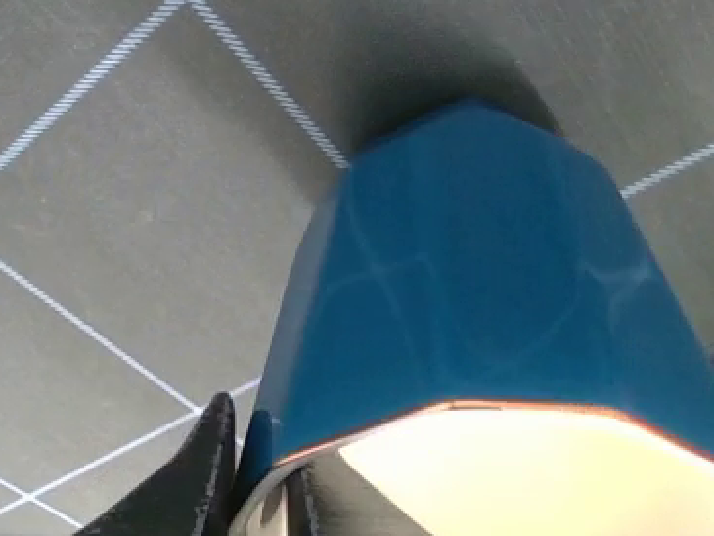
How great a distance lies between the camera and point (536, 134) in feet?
0.561

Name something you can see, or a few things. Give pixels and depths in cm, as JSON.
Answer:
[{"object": "mug", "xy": [507, 276], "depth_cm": 12.4}]

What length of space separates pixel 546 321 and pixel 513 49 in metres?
0.088

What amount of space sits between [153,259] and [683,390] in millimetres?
153

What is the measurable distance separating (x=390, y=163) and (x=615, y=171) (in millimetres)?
70

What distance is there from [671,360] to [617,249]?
0.089 feet

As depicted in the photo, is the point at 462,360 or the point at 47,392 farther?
the point at 47,392

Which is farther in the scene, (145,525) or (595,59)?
(595,59)

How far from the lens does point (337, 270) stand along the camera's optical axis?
0.137 meters

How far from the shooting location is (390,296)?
0.125m

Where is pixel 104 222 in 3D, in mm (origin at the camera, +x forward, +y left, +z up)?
(214, 72, 13)

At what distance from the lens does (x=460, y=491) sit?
0.159 m

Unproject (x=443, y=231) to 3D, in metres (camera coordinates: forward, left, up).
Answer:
(0.136, -0.015, 0.006)

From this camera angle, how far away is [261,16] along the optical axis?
0.579 ft

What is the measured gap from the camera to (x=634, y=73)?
0.612 feet

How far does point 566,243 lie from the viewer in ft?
0.441

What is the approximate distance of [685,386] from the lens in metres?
0.118

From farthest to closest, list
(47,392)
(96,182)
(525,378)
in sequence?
(47,392) → (96,182) → (525,378)
